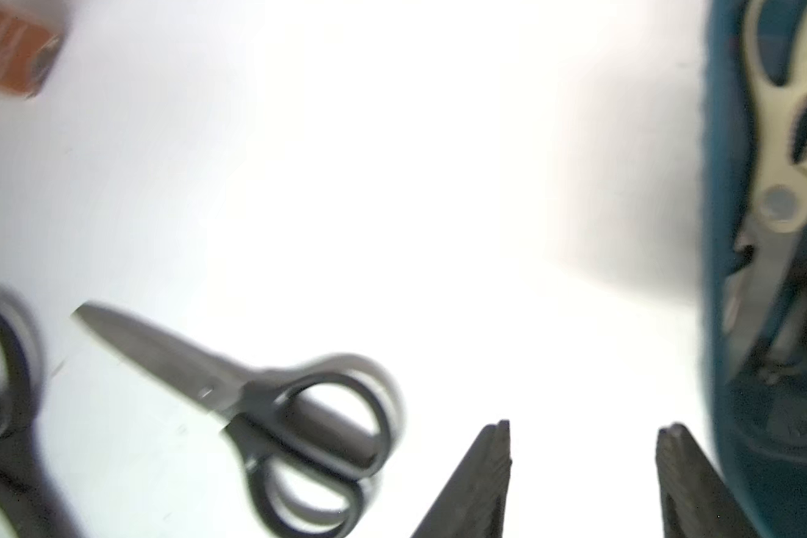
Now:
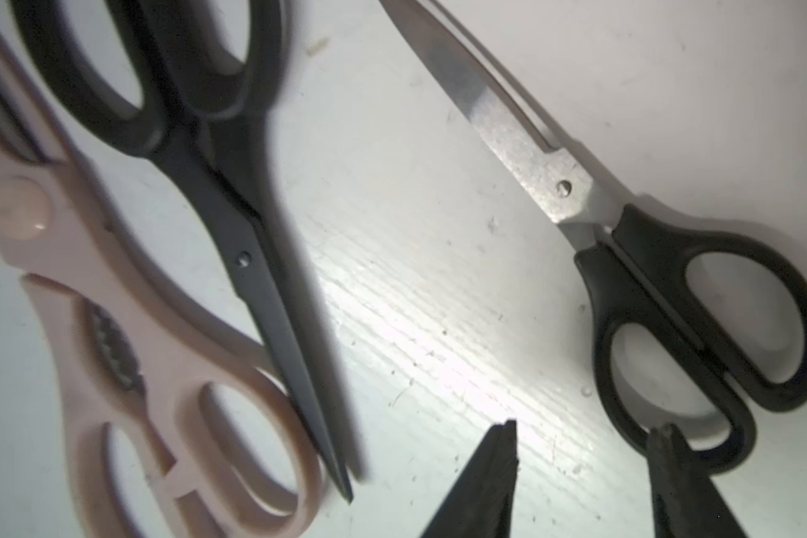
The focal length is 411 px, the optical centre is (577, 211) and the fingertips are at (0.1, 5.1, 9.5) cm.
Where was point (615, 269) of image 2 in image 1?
[248, 428]
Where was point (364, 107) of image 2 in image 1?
[91, 391]
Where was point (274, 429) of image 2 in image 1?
out of view
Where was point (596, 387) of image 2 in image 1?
[259, 515]
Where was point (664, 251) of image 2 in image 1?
[272, 403]
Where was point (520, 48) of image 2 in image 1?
[173, 317]
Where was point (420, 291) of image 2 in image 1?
[146, 495]
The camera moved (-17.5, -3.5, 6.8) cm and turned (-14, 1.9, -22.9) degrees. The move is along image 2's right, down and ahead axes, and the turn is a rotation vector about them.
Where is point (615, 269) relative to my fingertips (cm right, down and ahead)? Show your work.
Match in image 1: (248, 428)
Lens distortion: small
With the camera's turn undone = (248, 428) rotated by (14, -1.9, 22.9) degrees = (206, 181)
Parallax in x = 206 − 615 = -409 px
Pixels from centre = 206 − 577 = -371 px
Depth = (focal length × move right − pixels from centre × move ahead) / parallax = (411 × (-17.5) − (-371) × 6.8) / (-409) = (-7192.5 − (-2522.8)) / (-409) = -4669.7 / (-409) = 11.4 cm
Right of the camera = (x − centre x) × depth / focal length = (615 − 577) × 11.4 / 411 = 1.1 cm
Down from the camera = (y − centre y) × depth / focal length = (269 − 211) × 11.4 / 411 = 1.6 cm
Offset = (right, down, depth) − fingertips = (1.1, 1.6, 11.4) − (0.1, 5.1, 9.5) = (1.0, -3.5, 1.9) cm
Between the fingers? no
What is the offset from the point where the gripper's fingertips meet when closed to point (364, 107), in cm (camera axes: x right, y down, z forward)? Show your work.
Match in image 1: (91, 391)
Lens distortion: small
With the camera's turn undone = (91, 391) rotated by (14, -1.9, 22.9) degrees = (53, 84)
Parallax in x = 53 − 364 = -311 px
Pixels from centre = 53 − 577 = -524 px
Depth = (focal length × move right − pixels from centre × move ahead) / parallax = (411 × (-17.5) − (-524) × 6.8) / (-311) = (-7192.5 − (-3563.2)) / (-311) = -3629.3 / (-311) = 11.7 cm
Right of the camera ≈ -6.1 cm
Down from the camera ≈ -2.8 cm
Offset = (right, down, depth) − fingertips = (-6.1, -2.8, 11.7) − (0.1, 5.1, 9.5) = (-6.2, -7.9, 2.2) cm
Between the fingers? no
